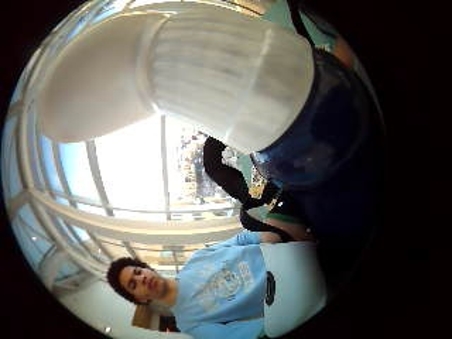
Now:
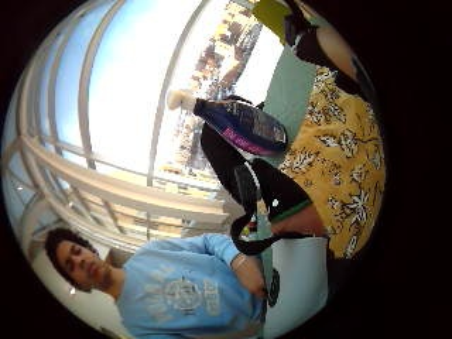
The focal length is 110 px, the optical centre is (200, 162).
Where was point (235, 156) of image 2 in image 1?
[231, 172]
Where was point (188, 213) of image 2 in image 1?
[210, 235]
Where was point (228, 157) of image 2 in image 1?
[226, 175]
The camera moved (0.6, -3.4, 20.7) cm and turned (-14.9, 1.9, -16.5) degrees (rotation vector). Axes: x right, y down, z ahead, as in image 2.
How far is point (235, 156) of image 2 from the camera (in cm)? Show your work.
Same point in image 1: (231, 172)
Lens distortion: small
With the camera's turn undone = (231, 172) rotated by (14.9, -1.9, 16.5) degrees = (227, 152)
Parallax in x = 227 − 235 = -8 px, too small to triangulate
Depth by eye ≈ 62.2 cm
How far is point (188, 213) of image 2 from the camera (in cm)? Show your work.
Same point in image 1: (210, 235)
Lens distortion: too large to triangulate
Depth by eye ≈ 129.2 cm
